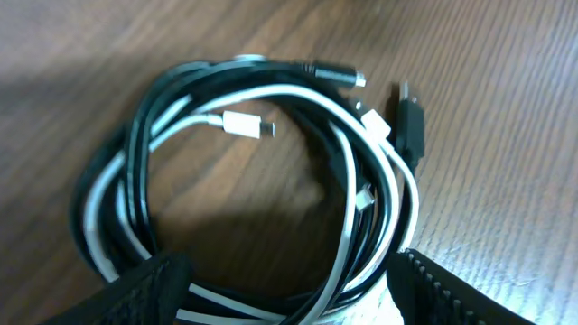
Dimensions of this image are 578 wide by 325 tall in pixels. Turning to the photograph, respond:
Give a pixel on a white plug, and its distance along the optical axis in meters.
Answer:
(241, 122), 0.138 meters

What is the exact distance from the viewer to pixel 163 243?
0.413 feet

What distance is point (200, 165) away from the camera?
13.6 cm

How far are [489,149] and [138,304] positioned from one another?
170 millimetres

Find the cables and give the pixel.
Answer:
(348,225)

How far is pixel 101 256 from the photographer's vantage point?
0.104 m

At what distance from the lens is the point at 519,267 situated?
13.9 cm

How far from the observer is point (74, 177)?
0.129 m

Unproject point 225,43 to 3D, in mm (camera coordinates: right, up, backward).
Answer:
(-35, 63, -154)

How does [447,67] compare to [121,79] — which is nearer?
[121,79]

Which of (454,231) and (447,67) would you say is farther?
(447,67)

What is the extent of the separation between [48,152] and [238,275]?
0.336 feet

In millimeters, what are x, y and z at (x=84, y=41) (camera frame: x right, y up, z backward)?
(-104, 61, -146)

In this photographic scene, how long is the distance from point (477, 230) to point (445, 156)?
0.127 ft

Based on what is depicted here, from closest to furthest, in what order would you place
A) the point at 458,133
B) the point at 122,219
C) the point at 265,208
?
1. the point at 122,219
2. the point at 265,208
3. the point at 458,133

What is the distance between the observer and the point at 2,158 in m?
0.128

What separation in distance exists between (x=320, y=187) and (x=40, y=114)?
135 millimetres

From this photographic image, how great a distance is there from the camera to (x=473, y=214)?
5.65 inches

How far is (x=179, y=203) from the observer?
0.131 meters
